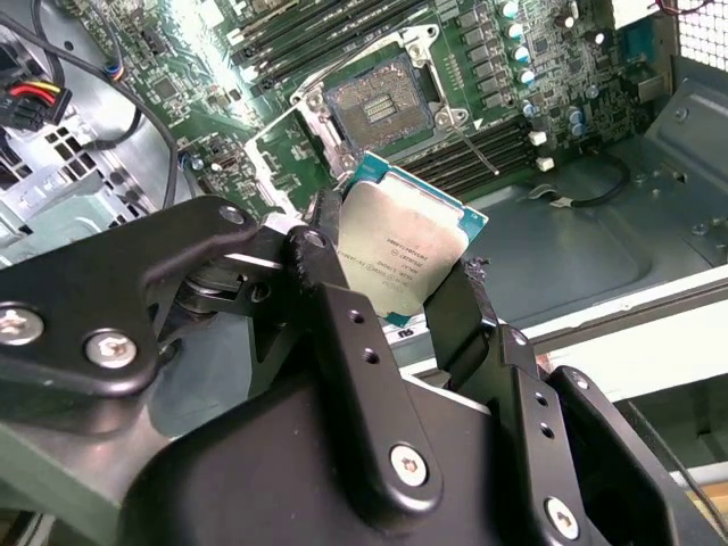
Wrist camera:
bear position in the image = no bear in this image
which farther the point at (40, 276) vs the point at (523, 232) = the point at (523, 232)
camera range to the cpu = 148 millimetres
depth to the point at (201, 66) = 285 millimetres
